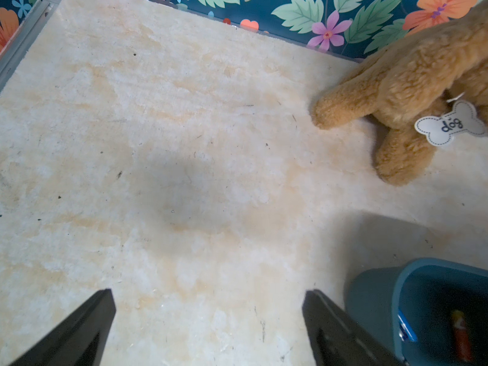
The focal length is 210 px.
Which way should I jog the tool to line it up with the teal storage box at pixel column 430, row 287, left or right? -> right
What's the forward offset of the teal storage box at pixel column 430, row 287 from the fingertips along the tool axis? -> 0.090 m
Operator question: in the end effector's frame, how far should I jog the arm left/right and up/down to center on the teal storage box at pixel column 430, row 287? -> 0.238 m to the right; 0.109 m down
